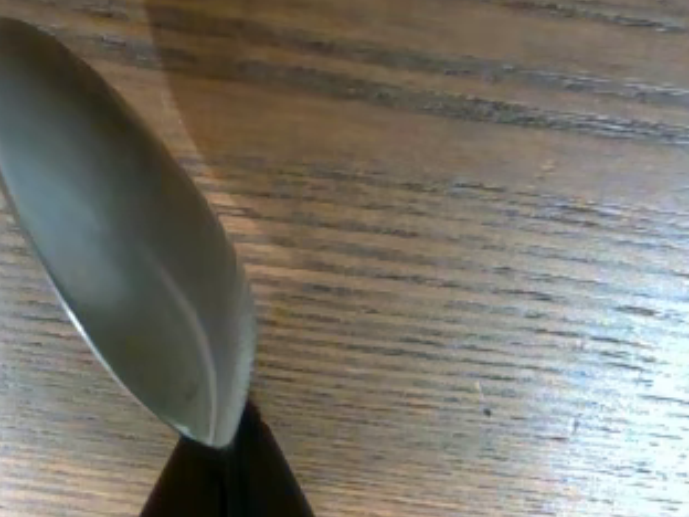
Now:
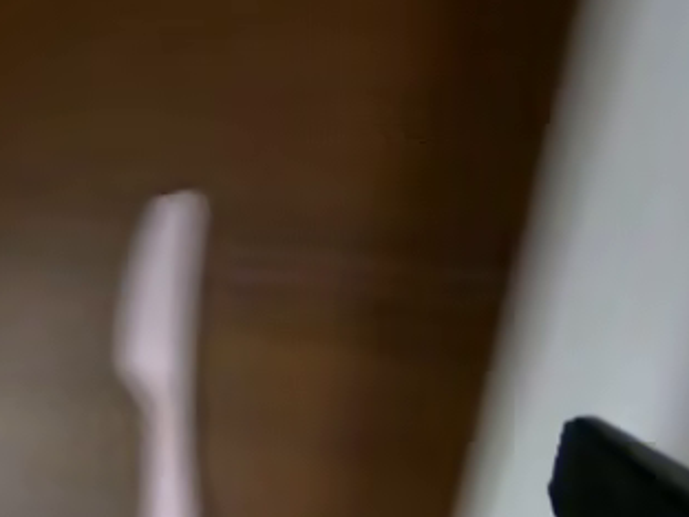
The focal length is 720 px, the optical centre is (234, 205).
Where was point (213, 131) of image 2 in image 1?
out of view
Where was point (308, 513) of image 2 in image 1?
out of view
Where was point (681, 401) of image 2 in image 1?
out of view
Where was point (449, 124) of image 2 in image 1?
out of view
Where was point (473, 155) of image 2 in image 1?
out of view
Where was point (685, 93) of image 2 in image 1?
out of view
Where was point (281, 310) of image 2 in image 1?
out of view
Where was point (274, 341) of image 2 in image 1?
out of view
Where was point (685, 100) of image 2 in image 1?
out of view
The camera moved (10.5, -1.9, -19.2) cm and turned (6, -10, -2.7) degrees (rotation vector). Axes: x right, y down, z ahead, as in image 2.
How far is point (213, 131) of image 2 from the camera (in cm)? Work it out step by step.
Same point in image 1: out of view, so can't triangulate
Depth ≈ 23.5 cm
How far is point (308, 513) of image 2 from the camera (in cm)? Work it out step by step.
Same point in image 1: out of view, so can't triangulate
Depth ≈ 27.1 cm
